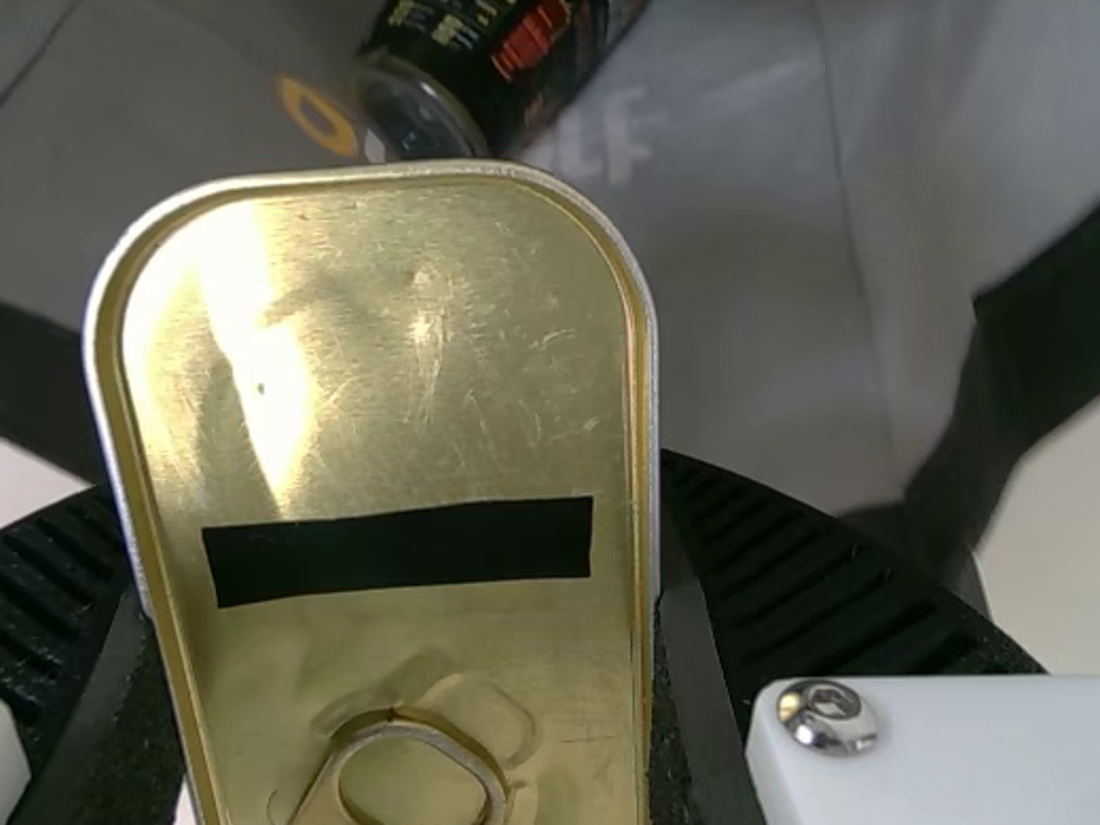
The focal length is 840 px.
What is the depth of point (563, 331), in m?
0.09
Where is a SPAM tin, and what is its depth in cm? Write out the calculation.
Pixel: (415, 407)
Opposite edges: (130, 547), (657, 541)
Apparent size = √((657 - 130)² + (547 - 541)²) = 527 px
Real size ≈ 5.6 cm
Depth = focal length × real size / apparent size = 840 × 5.6 / 527 = 8.9 cm
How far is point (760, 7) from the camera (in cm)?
33.1
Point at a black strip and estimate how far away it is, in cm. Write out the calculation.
Pixel: (402, 548)
Opposite edges: (210, 567), (591, 534)
Apparent size = √((591 - 210)² + (567 - 534)²) = 382 px
Real size ≈ 4.1 cm
Depth = focal length × real size / apparent size = 840 × 4.1 / 382 = 9.0 cm
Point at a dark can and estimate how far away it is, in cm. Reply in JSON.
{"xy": [517, 26], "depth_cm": 27.0}
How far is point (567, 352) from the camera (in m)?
0.09
